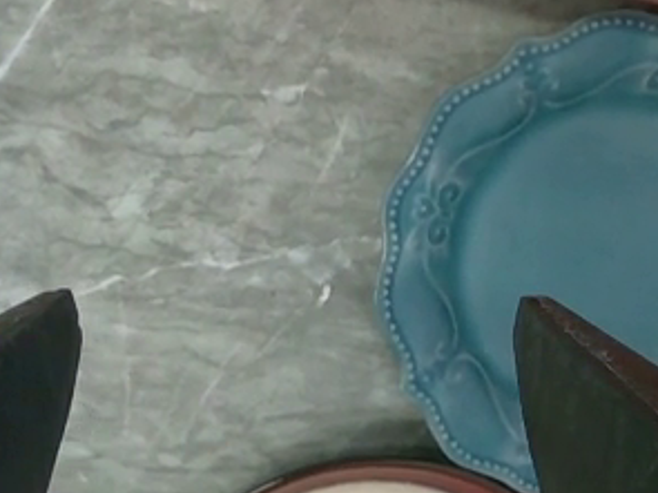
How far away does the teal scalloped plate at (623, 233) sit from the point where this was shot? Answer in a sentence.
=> The teal scalloped plate at (623, 233) lies at roughly 372 mm from the camera.
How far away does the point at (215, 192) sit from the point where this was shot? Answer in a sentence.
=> The point at (215, 192) lies at roughly 351 mm from the camera.
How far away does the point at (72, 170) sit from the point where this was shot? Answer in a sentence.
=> The point at (72, 170) lies at roughly 341 mm from the camera.
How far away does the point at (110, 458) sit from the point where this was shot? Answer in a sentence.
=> The point at (110, 458) lies at roughly 369 mm from the camera.
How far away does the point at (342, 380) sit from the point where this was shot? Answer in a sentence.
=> The point at (342, 380) lies at roughly 376 mm from the camera.
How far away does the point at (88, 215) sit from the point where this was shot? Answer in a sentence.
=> The point at (88, 215) lies at roughly 345 mm from the camera.
